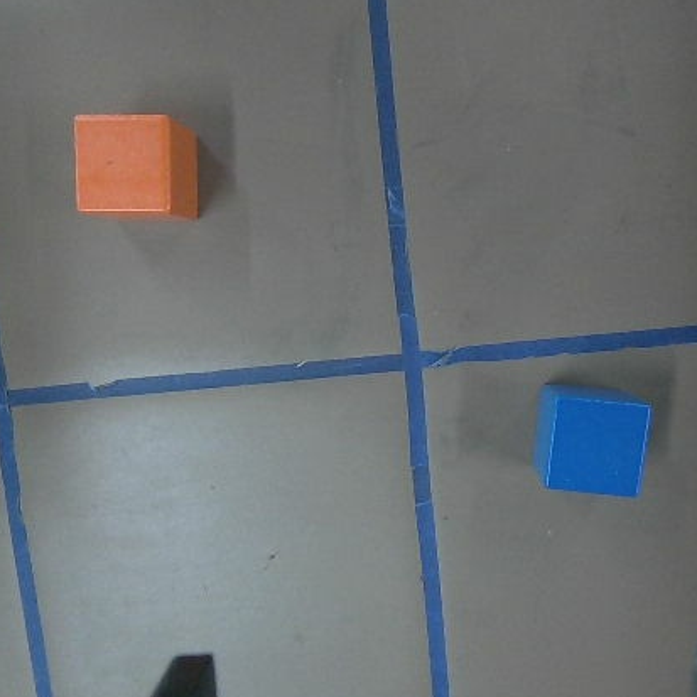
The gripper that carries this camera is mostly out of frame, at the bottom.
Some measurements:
In the left-right direction, how far is the blue block from the fingers? I need it in inches. Estimate: 3.5 inches right.
